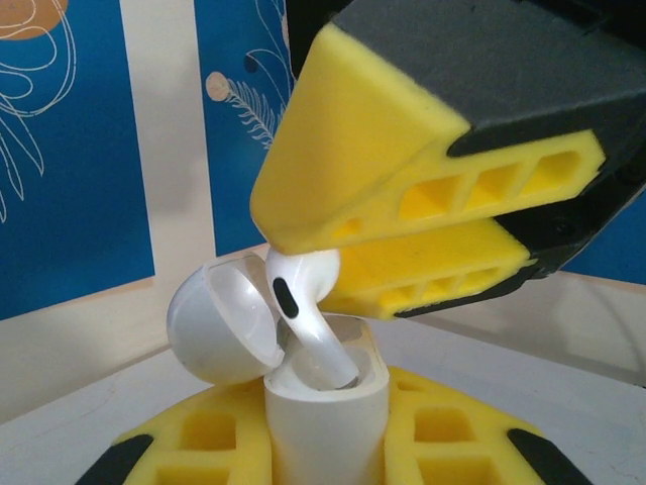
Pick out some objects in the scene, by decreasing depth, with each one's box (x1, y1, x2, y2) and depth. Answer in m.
blue floral picture: [195, 0, 294, 255]; 0.753 m
blue floral picture: [0, 0, 153, 320]; 0.549 m

